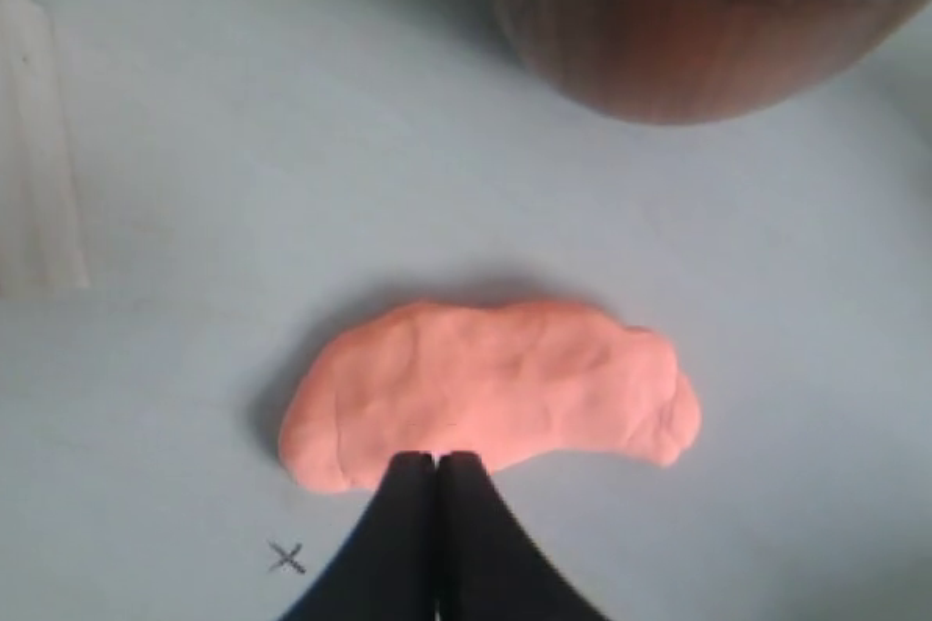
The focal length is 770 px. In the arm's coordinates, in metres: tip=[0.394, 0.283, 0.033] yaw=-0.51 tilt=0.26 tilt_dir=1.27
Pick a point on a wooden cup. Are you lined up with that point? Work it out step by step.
Wooden cup: pixel (682, 30)
Going straight down, the gripper lands at: (444, 433)
Error right in the picture ≈ 0.031 m
Error up in the picture ≈ 0.070 m
Picture right, in the arm's axes = (cos(yaw), sin(yaw)) = (cos(-0.51), sin(-0.51)) = (0.873, -0.488)
Picture up, in the arm's axes = (-sin(yaw), cos(yaw)) = (0.488, 0.873)
Move = error right · picture right + error up · picture up = 0.031 · (0.873, -0.488) + 0.070 · (0.488, 0.873) = (0.061, 0.046) m
New position = tip + move = (0.394, 0.283) + (0.061, 0.046) = (0.455, 0.329) m
Distance to move = √(0.061² + 0.046²) = 0.076 m
Lined up (within 0.02 m)? 0.076 ≥ 0.02, so no
